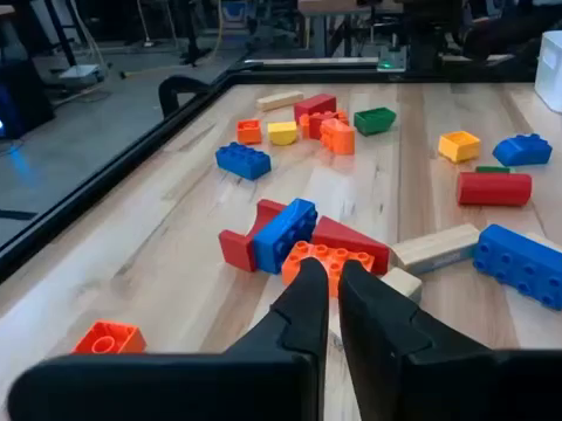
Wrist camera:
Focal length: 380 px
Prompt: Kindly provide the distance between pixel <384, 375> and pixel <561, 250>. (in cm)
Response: 28.4

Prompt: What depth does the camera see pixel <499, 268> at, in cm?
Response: 27.1

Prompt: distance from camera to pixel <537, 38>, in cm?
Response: 65.6

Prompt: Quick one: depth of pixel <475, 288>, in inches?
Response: 10.8

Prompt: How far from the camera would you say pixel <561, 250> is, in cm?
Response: 27.4

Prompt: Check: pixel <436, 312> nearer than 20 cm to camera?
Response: no

